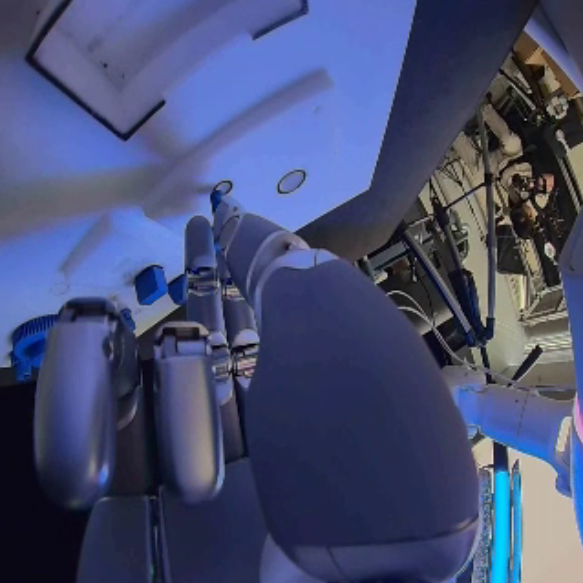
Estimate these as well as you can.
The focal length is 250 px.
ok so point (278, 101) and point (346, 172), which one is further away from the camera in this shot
Point (346, 172).
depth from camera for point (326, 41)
Roughly 87 millimeters.
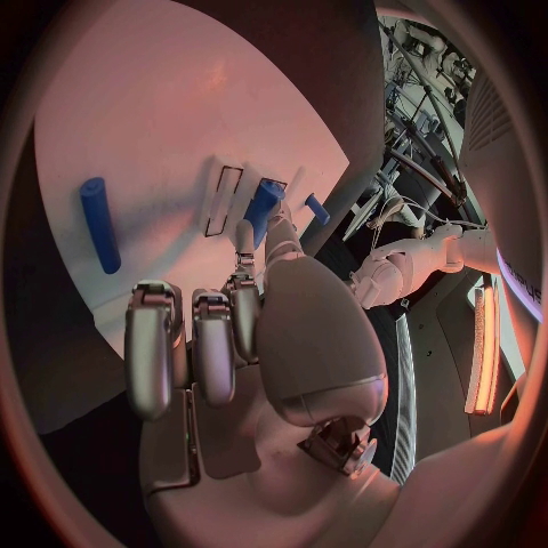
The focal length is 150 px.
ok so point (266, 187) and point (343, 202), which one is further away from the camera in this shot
Point (343, 202).
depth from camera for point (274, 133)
Roughly 111 millimeters.
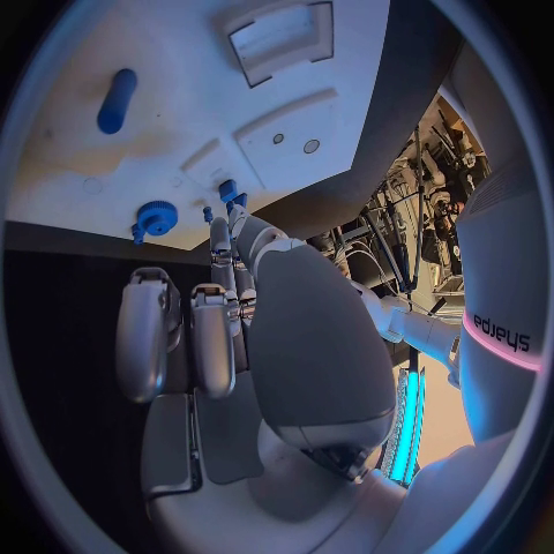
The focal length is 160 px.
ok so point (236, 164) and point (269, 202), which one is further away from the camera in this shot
Point (269, 202).
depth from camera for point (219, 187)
Roughly 186 millimeters.
